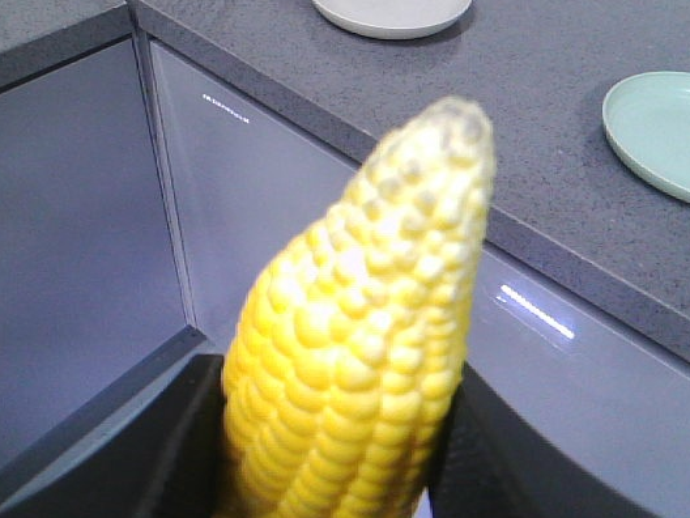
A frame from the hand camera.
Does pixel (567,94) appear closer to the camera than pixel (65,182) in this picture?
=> Yes
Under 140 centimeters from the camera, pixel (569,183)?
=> Yes
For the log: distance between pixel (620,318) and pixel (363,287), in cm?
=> 51.2
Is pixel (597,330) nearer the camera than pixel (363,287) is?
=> No
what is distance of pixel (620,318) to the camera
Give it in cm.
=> 55.0
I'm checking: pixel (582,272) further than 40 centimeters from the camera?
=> Yes
